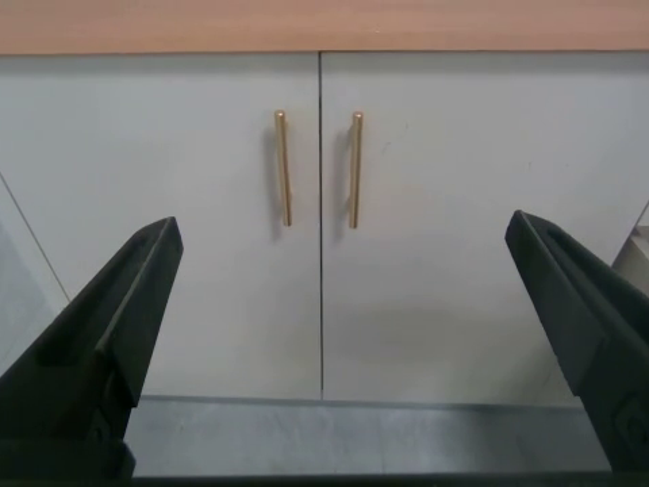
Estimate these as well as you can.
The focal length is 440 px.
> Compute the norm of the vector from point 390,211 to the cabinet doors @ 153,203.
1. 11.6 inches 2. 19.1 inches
1
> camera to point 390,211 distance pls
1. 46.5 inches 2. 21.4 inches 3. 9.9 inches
2
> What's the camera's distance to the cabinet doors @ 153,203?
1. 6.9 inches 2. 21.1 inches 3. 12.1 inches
2
